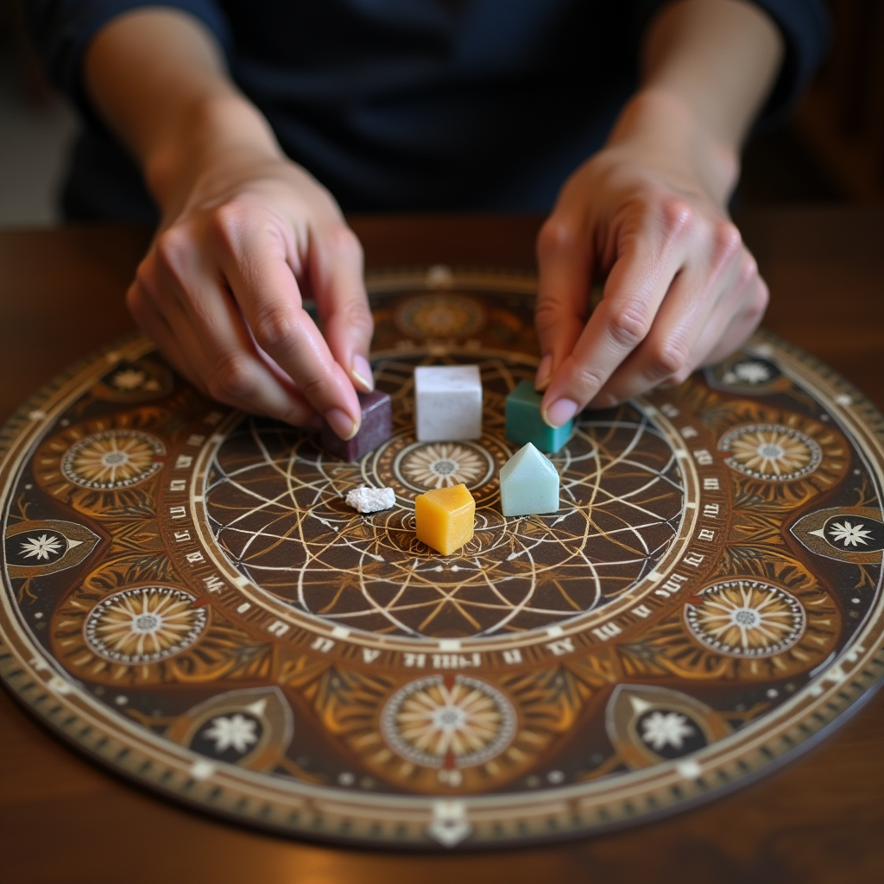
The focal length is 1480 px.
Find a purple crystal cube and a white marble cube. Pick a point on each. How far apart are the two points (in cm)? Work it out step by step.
Purple crystal cube: at (367, 431), depth: about 48.2 cm
White marble cube: at (447, 402), depth: about 48.4 cm
Difference in the image plane: about 2.8 cm
Depth difference = 48.4 - 48.2 = 0.2 cm
Distance = sqrt(difference in the image plane^2 + depth difference^2) = sqrt(2.8^2 + 0.2^2) = 2.8 cm
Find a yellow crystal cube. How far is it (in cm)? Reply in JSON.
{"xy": [445, 518], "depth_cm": 43.1}
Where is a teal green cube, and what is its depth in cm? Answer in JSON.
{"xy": [532, 420], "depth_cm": 48.1}
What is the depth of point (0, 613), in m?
0.423
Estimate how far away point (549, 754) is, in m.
0.381
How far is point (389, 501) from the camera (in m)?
0.456
